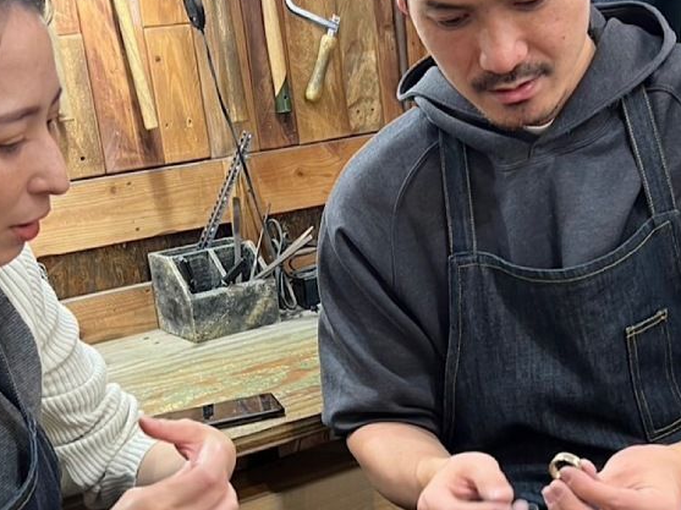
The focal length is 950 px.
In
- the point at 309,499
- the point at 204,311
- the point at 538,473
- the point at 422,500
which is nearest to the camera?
the point at 422,500

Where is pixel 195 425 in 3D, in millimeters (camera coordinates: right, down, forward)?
(-159, 187, 1045)

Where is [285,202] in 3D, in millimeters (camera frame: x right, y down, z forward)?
(-122, -117, 2120)

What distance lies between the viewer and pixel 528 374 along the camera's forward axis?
113 cm

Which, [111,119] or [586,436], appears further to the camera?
[111,119]

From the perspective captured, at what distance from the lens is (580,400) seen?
1.11 meters

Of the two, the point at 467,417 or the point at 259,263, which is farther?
the point at 259,263

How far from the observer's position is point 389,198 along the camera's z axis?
118 centimetres

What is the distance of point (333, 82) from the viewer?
7.03ft

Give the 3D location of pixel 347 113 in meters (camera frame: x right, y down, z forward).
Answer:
(0.02, -0.32, 2.17)

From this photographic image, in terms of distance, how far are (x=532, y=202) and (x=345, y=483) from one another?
61 centimetres

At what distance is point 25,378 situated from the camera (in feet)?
3.69

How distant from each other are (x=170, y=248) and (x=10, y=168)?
1.13 meters

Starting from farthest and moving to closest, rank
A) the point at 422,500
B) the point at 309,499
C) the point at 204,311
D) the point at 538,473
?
the point at 204,311, the point at 309,499, the point at 538,473, the point at 422,500

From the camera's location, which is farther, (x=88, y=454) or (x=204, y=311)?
(x=204, y=311)

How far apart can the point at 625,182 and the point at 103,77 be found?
119 cm

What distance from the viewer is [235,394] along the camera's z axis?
157cm

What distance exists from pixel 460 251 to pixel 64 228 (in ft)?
3.42

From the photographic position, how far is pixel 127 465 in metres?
1.26

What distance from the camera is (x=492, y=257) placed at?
3.70 feet

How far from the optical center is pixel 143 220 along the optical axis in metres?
2.00

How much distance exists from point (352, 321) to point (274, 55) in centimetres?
100

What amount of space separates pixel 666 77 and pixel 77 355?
2.68ft
